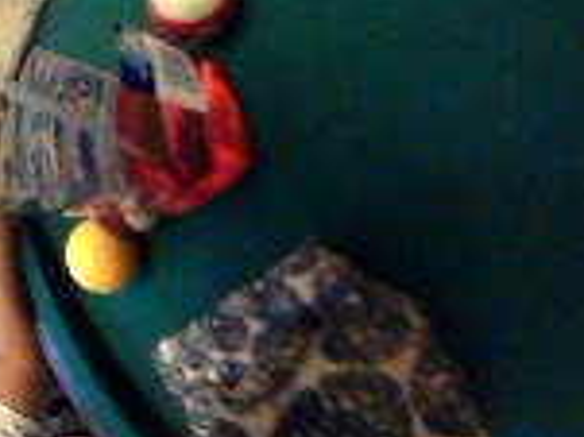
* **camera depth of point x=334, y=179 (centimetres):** 15
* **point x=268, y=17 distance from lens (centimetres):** 16
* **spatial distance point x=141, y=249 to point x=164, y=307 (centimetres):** 5
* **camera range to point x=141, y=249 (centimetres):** 22
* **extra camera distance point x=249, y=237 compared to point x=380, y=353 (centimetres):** 9
